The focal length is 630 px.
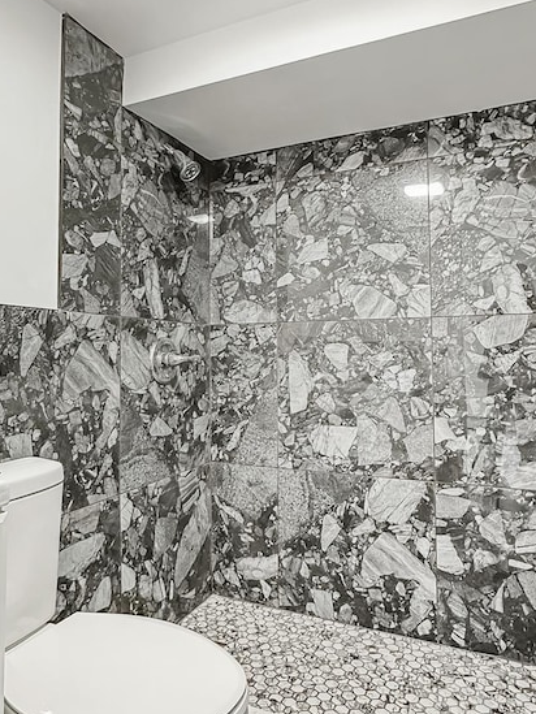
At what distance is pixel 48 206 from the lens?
1844 millimetres

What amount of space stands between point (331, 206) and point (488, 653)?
5.68 ft

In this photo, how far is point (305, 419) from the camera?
262cm

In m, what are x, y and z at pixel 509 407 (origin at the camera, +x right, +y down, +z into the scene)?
(0.85, 0.17, 2.33)

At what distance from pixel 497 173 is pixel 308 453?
128 centimetres

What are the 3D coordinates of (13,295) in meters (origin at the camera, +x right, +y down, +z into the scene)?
(-0.72, -0.17, 1.72)

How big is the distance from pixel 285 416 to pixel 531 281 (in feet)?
3.48

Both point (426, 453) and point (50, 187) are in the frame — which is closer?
point (50, 187)

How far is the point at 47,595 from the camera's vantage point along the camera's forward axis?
1.67 m

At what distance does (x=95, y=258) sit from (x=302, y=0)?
41.2 inches

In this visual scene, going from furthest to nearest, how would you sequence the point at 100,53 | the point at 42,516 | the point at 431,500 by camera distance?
1. the point at 431,500
2. the point at 100,53
3. the point at 42,516

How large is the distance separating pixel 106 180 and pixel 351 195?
100 centimetres

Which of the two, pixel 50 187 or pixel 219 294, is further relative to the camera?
pixel 219 294

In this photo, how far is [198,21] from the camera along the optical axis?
1.97 metres

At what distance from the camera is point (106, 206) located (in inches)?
82.3

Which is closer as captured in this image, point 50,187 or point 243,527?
point 50,187

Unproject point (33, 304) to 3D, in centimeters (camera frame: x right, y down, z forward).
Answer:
(-69, -15, 179)

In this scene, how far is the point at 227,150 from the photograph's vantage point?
2653 mm

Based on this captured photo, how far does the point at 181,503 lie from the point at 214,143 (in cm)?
149

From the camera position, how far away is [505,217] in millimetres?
2317

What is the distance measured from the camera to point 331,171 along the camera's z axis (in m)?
2.57

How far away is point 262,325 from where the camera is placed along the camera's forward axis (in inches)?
106

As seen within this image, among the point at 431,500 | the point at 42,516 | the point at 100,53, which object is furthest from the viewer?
the point at 431,500
